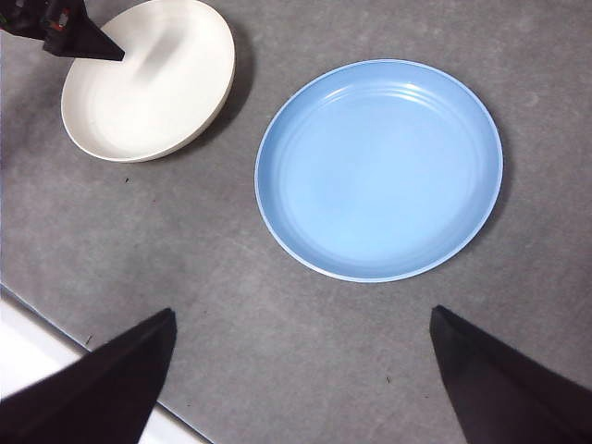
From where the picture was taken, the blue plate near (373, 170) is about 36 centimeters away.
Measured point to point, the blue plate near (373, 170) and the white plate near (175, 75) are 24 centimeters apart.
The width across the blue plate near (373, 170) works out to 20 centimeters.
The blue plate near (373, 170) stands 2 centimeters high.
